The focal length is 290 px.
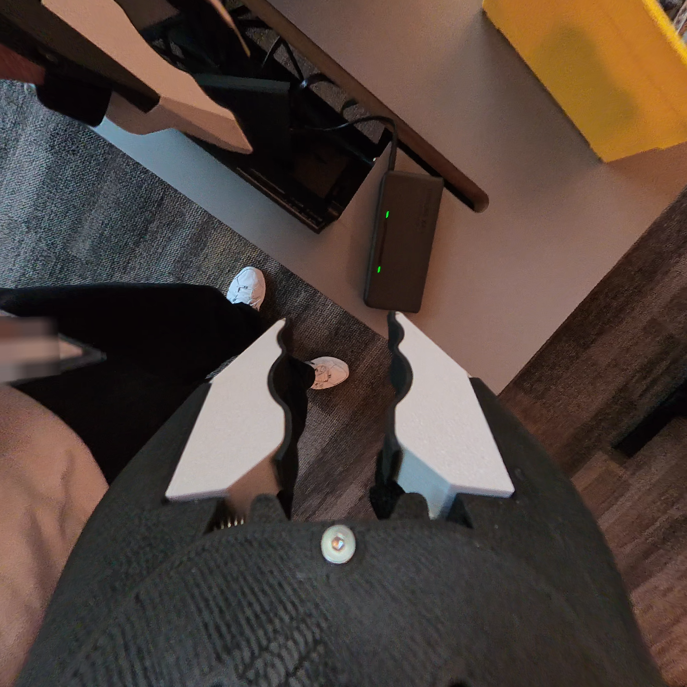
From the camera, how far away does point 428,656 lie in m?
0.039

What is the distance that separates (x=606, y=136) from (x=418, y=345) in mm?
324

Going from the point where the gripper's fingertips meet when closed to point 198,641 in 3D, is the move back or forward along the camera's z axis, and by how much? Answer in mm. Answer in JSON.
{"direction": "back", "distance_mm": 113}

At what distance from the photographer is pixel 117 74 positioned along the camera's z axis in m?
0.123

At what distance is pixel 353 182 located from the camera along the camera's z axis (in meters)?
0.370

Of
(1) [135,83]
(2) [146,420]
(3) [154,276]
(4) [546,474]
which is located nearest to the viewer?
(4) [546,474]

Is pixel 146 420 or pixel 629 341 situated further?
pixel 629 341

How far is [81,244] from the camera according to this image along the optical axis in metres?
0.949

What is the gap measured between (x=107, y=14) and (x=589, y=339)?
1404mm

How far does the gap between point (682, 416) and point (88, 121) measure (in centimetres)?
176.6

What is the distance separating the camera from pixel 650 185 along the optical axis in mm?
296

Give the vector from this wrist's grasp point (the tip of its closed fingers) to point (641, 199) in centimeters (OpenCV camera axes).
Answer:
(31.0, -13.6, 14.5)

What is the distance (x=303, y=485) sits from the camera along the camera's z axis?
1191 mm

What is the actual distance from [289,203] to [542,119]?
0.853 feet

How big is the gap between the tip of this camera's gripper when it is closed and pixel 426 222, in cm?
18.1

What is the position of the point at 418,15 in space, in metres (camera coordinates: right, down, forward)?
(0.067, -0.291, 0.256)

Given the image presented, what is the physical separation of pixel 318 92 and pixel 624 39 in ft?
0.922

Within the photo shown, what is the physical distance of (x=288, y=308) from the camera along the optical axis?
1.020m

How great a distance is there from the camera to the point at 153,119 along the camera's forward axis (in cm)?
15.1

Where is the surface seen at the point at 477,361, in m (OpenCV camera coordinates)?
(0.155, 0.021, 0.335)

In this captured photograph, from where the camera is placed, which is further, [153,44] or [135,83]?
[153,44]

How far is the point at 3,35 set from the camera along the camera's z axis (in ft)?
0.332

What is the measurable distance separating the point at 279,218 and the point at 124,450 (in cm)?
23.5

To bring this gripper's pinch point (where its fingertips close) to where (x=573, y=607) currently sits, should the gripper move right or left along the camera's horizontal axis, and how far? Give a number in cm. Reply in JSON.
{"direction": "right", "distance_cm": 3.8}

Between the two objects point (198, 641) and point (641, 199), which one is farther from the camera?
point (641, 199)

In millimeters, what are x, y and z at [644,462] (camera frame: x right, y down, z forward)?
(1266, 500, 1211)

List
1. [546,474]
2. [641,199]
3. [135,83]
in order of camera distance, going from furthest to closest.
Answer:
[641,199], [135,83], [546,474]
